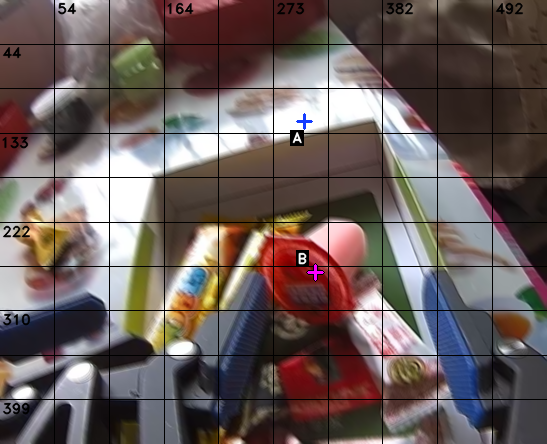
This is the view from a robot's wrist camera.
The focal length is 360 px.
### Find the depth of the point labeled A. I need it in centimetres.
27.9 cm

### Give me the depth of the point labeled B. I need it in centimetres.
14.6 cm

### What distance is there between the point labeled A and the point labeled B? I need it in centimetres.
16.6 cm

